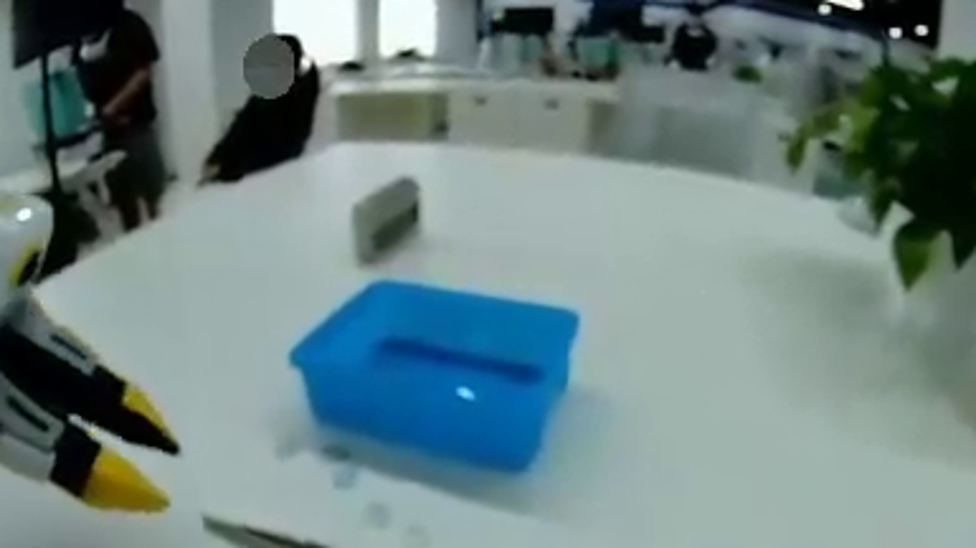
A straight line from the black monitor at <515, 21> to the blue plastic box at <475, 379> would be 520.5 centimeters long.
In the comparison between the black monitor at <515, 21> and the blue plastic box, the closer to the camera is the blue plastic box.
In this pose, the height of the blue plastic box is 5.3 centimeters.
